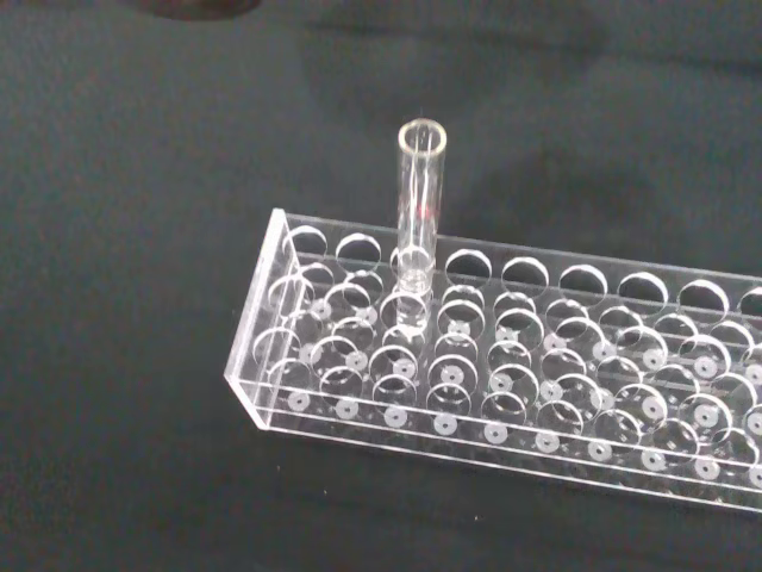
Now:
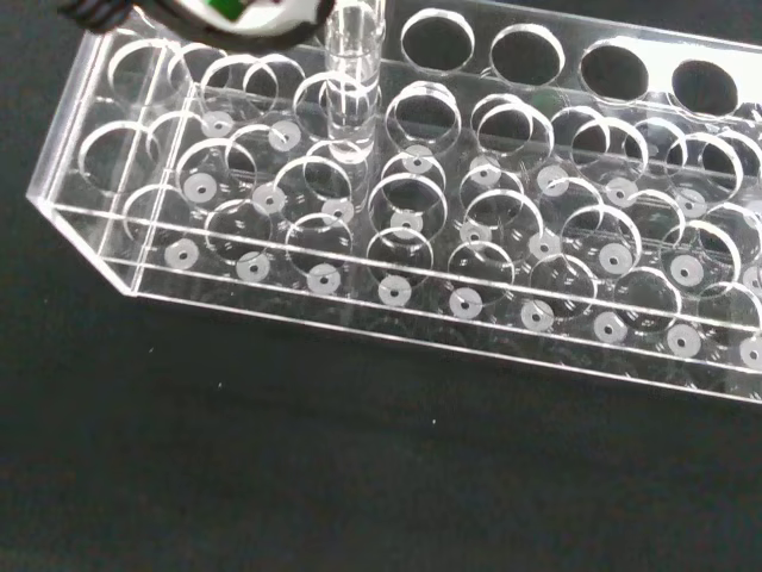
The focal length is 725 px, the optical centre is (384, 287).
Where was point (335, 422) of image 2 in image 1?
[405, 519]
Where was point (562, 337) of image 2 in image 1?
[564, 458]
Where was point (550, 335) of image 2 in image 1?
[556, 456]
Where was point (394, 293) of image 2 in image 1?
[445, 425]
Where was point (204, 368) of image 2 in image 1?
[314, 480]
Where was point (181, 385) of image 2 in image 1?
[299, 492]
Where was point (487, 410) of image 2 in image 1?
[513, 511]
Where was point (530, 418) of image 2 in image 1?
[544, 517]
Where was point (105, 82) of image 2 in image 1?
[266, 301]
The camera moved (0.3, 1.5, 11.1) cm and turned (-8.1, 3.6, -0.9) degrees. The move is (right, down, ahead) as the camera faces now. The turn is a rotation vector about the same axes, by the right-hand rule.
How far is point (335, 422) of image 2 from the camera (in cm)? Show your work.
Match in image 1: (405, 519)
Lens distortion: small
With the camera's turn undone = (405, 519) rotated by (8.1, -3.6, 0.9) degrees = (357, 410)
Shift in x = 357 − 335 = 22 px
Pixels from centre = 357 − 384 = -27 px
Depth = (focal length × move right − pixels from centre × move ahead) / shift = (725 × 0.3 − (-27) × 11.1) / 22 = (217.5 − (-299.7)) / 22 = 517.2 / 22 = 23.5 cm
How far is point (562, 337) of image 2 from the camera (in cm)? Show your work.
Match in image 1: (564, 458)
Lens distortion: small
With the camera's turn undone = (564, 458) rotated by (8.1, -3.6, 0.9) degrees = (511, 353)
Shift in x = 511 − 562 = -51 px
Pixels from centre = 511 − 384 = 127 px
Depth = (focal length × move right − pixels from centre × move ahead) / shift = (725 × 0.3 − 127 × 11.1) / (-51) = (217.5 − 1409.7) / (-51) = -1192.2 / (-51) = 23.4 cm
